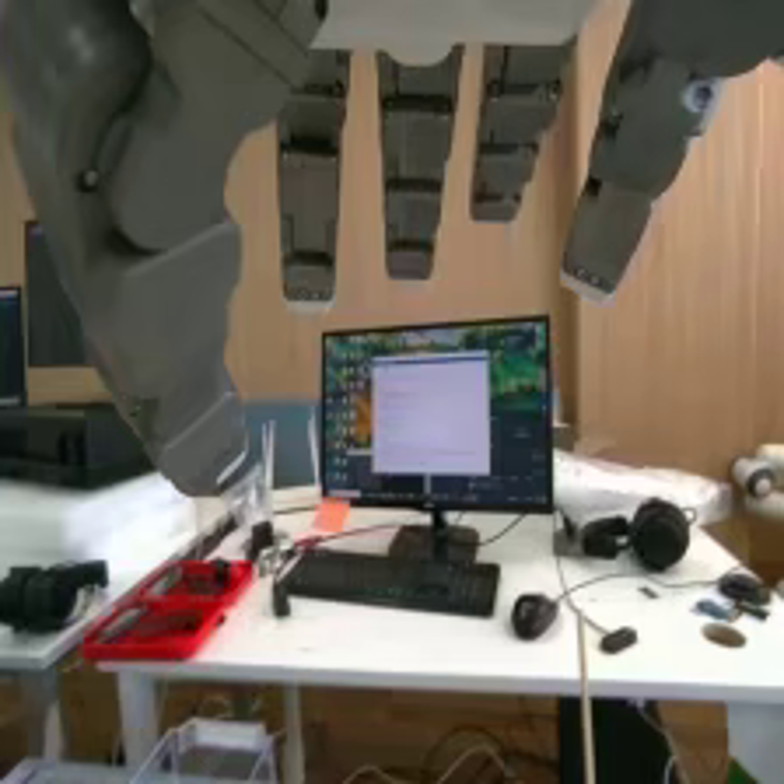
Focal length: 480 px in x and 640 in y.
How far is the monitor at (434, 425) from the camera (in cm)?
109.3
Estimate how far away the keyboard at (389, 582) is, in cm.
97.7
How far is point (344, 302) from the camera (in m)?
2.743
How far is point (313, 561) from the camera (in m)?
1.047
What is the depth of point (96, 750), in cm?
174.9
